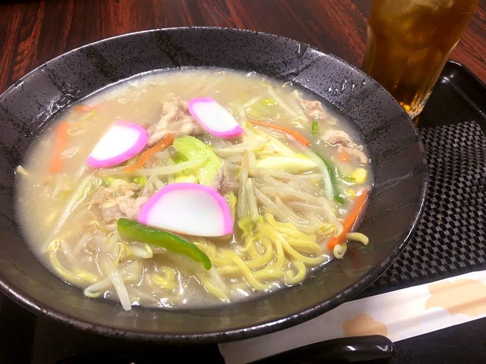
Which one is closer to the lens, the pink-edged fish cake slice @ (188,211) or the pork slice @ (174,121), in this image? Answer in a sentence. That would be the pink-edged fish cake slice.
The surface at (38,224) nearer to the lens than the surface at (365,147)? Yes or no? Yes.
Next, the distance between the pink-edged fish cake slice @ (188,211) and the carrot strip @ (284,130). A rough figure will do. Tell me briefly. Approximately 4 inches.
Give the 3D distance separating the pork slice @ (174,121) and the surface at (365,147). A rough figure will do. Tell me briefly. About 5 inches.
